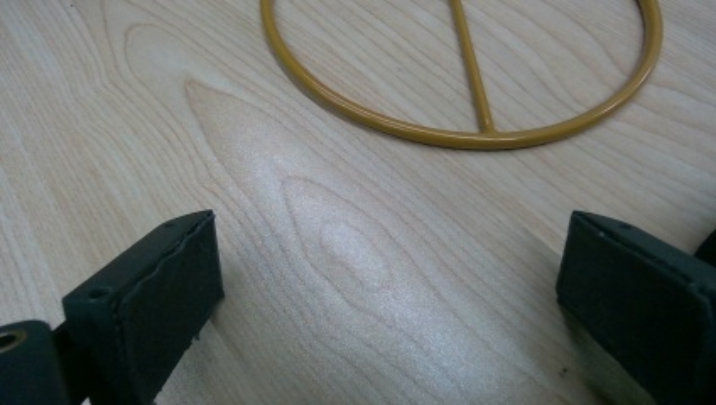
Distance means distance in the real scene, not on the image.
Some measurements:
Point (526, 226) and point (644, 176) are 44 mm apart.
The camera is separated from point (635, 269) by 65 mm.
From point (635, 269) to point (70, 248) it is 136 mm.
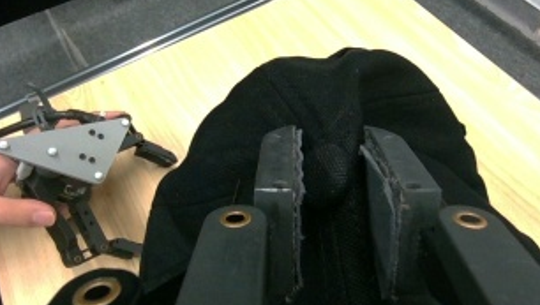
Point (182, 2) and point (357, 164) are 1551 mm apart.
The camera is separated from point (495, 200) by 381 mm.
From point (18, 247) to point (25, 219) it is 108 mm.
